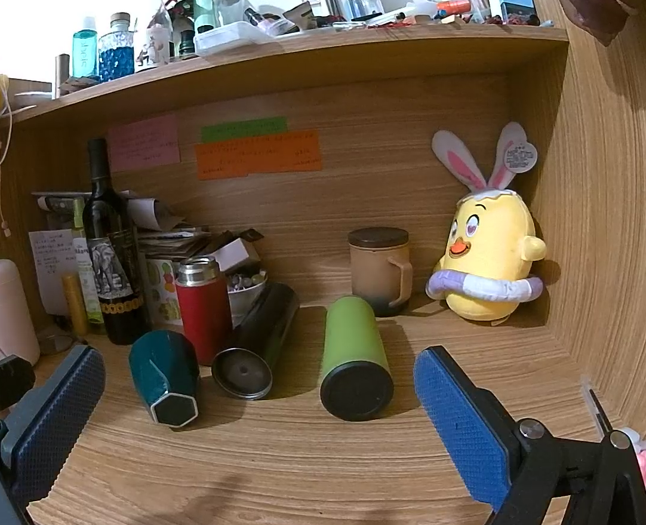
1. Point column 380, row 216 — depth?
Maybe 584 millimeters.
2. Point column 177, row 255 — depth?
Maybe 508 millimeters.
3. Point column 235, row 32 — depth?
Maybe 297 millimeters.
4. Point column 227, row 347 — depth?
Maybe 349 millimeters.
5. Point column 251, row 103 — depth?
Maybe 546 millimeters.
